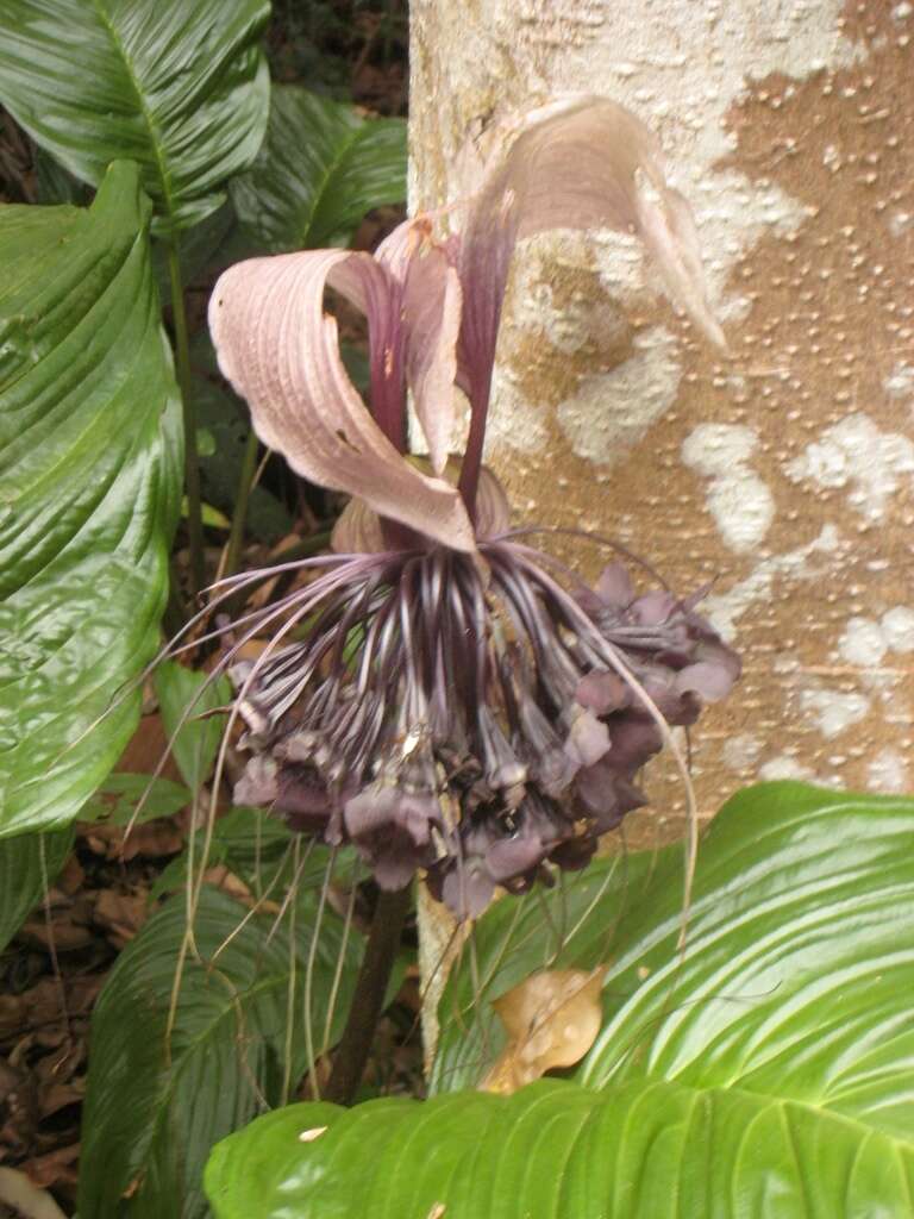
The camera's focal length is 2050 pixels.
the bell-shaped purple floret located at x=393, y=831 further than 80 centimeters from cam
No
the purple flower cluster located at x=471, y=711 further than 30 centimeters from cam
Yes
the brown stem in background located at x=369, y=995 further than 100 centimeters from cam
No
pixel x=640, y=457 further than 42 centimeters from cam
Yes
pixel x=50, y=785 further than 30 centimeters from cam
Yes
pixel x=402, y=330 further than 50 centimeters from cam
Yes
